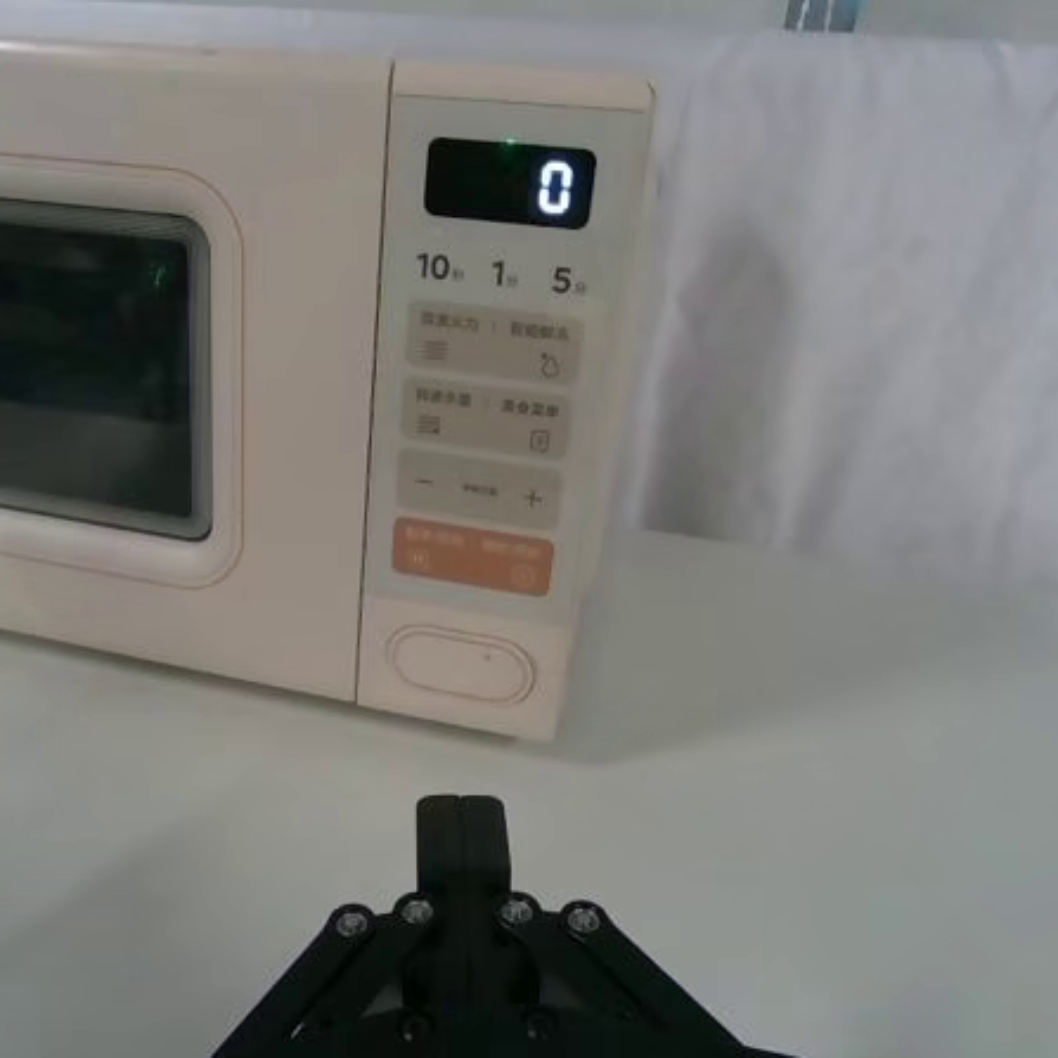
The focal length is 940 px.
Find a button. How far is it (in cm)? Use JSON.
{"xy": [479, 668], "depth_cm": 35.8}
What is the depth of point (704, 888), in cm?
32.1
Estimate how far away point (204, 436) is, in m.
0.36
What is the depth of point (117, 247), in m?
0.34
